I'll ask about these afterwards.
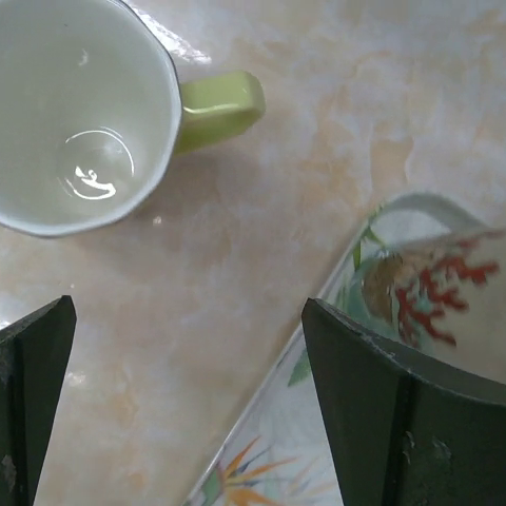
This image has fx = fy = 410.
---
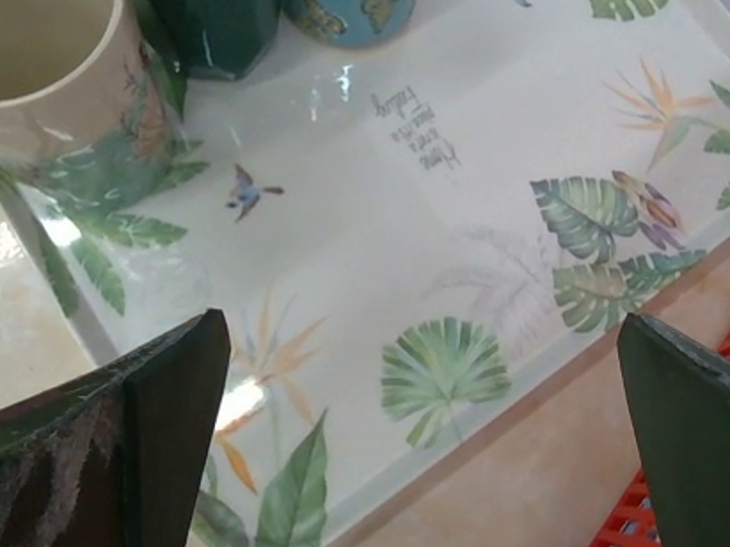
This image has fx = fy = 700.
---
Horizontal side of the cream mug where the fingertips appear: right
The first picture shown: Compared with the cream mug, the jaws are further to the right in the image.
